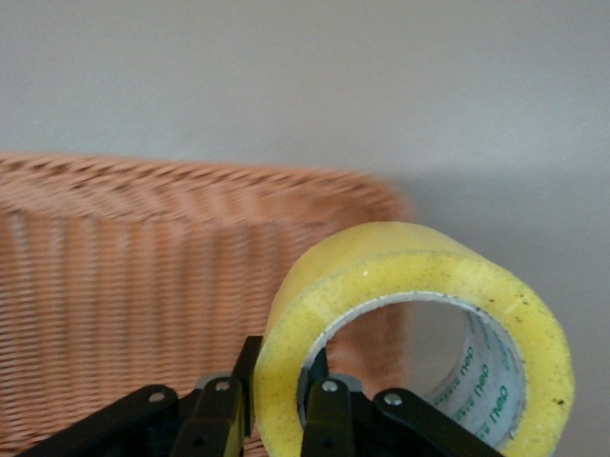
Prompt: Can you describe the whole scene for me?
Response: A black gripper reaches up from the bottom of the view and pinches the side of a yellowish roll of tape, whose white inner core has green printing on it. Behind it on the left is an orange-brown woven basket, slightly blurred. The background is a plain grey wall.

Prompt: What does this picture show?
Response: A black gripper is holding a roll of yellowish tape in front of a woven wicker item and a plain grey wall.

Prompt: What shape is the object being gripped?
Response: A round ring

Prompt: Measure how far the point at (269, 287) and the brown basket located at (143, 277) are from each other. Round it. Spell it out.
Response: Nine centimetres

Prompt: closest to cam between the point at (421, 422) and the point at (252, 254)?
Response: The point at (421, 422)

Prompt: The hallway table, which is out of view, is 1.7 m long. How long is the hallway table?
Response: 1.7 m

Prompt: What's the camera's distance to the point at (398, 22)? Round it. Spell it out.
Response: Twenty-six centimetres

